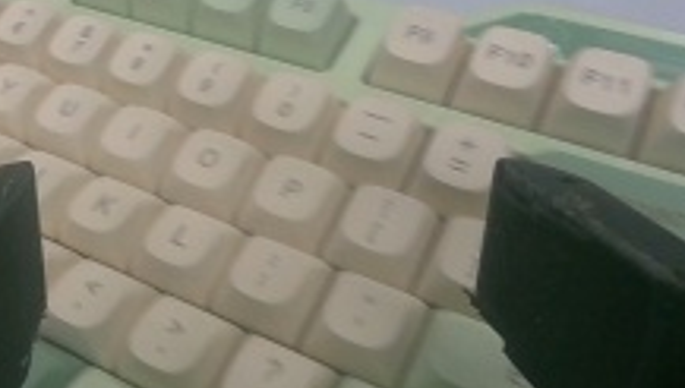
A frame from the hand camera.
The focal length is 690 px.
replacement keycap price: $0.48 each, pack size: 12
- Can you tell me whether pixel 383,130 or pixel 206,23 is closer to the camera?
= pixel 383,130
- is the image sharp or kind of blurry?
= kind of blurry
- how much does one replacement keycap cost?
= one replacement keycap costs $0.48.
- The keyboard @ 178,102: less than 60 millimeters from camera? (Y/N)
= N.
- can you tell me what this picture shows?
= a close-up of a keyboard with cream and light green keys, with two dark gripper fingers at the sides.
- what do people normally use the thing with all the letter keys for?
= it's used for typing text and commands into a computer.
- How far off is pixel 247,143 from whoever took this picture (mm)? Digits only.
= 148
